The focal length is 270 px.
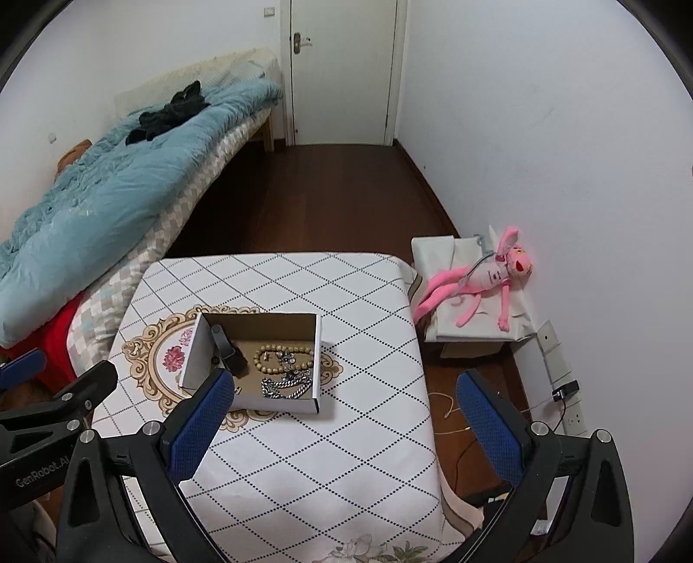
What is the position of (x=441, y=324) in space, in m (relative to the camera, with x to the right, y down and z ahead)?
(0.274, 0.084, 0.719)

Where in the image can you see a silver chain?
(288,388)

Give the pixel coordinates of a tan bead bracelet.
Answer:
(282, 360)

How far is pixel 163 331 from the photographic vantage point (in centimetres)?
40.1

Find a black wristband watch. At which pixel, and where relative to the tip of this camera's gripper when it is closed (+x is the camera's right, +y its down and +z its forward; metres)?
[228, 349], offset (-0.162, 0.039, 0.210)

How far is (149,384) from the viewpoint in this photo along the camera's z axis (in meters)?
0.34

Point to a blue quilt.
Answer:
[108, 204]

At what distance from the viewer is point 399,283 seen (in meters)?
0.49

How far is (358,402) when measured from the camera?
35.0 cm

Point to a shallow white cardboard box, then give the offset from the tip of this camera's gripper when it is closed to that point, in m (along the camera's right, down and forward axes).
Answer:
(191, 355), offset (-0.207, 0.046, 0.182)

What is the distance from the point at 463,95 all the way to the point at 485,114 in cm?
23.3

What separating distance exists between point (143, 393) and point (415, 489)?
17.09 inches

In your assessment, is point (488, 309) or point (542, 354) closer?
point (542, 354)

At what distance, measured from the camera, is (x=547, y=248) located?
1.963 ft

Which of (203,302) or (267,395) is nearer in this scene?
(267,395)

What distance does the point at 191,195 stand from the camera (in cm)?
73.4

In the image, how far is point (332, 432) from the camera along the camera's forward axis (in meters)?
0.32

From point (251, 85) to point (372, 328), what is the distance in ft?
5.55

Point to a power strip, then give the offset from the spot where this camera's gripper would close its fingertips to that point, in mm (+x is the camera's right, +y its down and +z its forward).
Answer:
[563,390], offset (536, 199, 329)

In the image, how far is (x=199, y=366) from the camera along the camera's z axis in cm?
33.3

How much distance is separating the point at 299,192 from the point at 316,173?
27.4 cm

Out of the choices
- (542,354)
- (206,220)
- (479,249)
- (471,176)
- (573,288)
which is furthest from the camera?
(206,220)

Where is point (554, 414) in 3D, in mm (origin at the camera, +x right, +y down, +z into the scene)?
(605, 345, 533)
